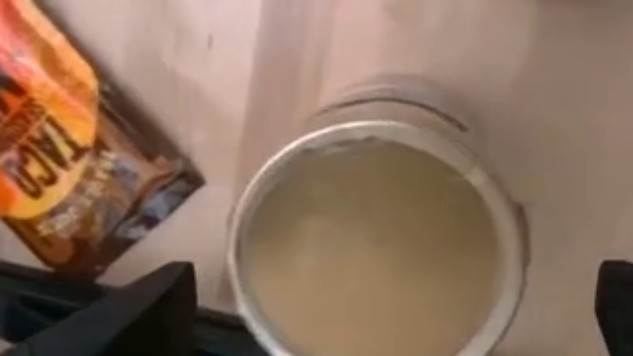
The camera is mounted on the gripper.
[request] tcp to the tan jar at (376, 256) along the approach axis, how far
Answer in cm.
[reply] The fingertips would draw level with the tan jar at (376, 256) after a forward move of 1.3 centimetres.
